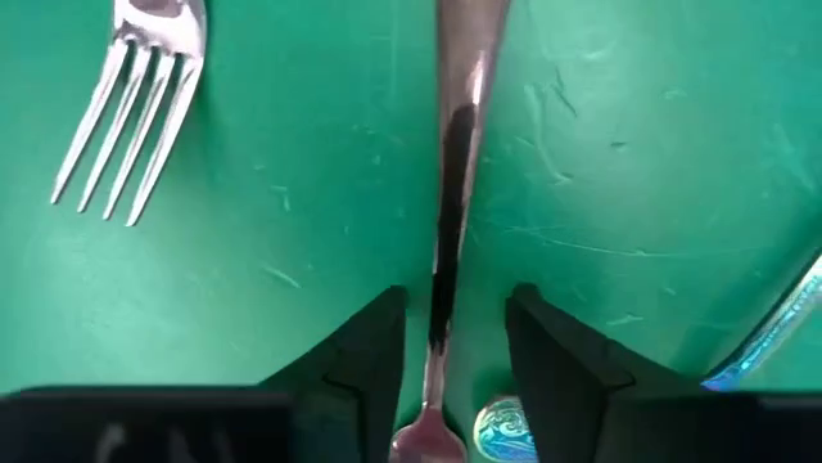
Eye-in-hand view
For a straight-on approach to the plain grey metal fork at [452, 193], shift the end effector 0.1 inches left and 1.2 inches up.
